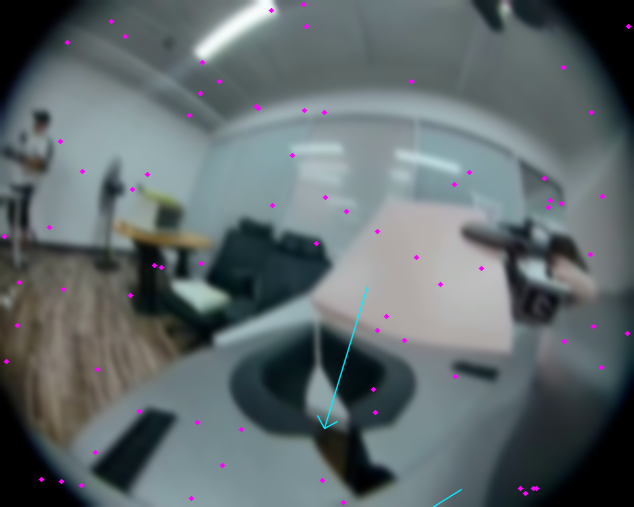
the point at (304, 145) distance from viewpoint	132.3 centimetres.
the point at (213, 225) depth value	169.7 centimetres.
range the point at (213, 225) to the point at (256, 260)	109.3 centimetres.
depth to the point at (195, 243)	107.5 centimetres.
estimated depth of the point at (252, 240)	119.4 centimetres.
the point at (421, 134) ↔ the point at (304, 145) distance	111.0 centimetres.
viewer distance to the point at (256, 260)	112.6 centimetres.
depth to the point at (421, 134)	95.8 centimetres.
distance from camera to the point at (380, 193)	108.0 centimetres.
